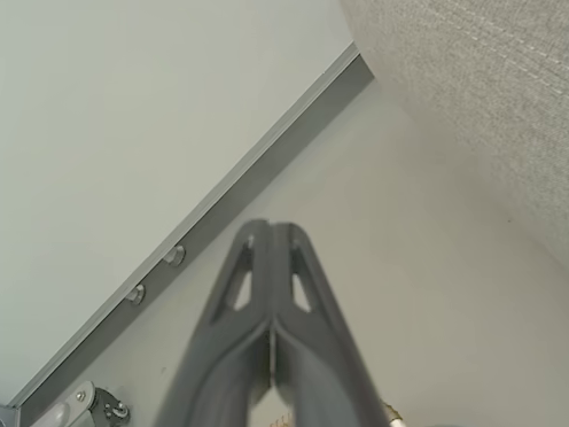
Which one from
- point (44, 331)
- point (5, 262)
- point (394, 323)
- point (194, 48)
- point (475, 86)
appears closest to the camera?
point (475, 86)

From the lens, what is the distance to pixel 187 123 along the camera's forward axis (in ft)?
2.348

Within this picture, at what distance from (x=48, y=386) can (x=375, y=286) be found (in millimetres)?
658

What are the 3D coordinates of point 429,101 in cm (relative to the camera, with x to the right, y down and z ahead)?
(7.9, -6.1, 31.0)

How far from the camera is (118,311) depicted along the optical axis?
97.3 centimetres

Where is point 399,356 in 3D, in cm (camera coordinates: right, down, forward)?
(11.3, 14.2, 57.2)

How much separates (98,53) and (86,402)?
1.586ft

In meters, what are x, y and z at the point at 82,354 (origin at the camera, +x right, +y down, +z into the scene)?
(-0.355, 0.246, 0.972)

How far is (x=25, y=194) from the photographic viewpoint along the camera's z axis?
0.705 meters

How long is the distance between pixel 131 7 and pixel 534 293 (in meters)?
0.498

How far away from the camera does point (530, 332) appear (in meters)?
0.496

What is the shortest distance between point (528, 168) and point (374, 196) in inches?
17.67

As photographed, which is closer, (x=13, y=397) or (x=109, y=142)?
(x=109, y=142)

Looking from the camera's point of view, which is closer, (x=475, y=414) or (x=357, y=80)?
(x=475, y=414)

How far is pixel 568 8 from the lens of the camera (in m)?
0.201

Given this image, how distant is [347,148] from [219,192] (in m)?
0.190

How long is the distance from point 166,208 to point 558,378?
1.702 feet

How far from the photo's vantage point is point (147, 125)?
700mm

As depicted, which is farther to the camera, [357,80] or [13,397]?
[13,397]

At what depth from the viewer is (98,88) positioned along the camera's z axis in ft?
2.136

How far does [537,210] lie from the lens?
0.829ft

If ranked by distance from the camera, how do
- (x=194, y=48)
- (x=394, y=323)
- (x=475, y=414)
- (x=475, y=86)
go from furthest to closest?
1. (x=194, y=48)
2. (x=394, y=323)
3. (x=475, y=414)
4. (x=475, y=86)

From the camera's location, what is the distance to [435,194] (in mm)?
626
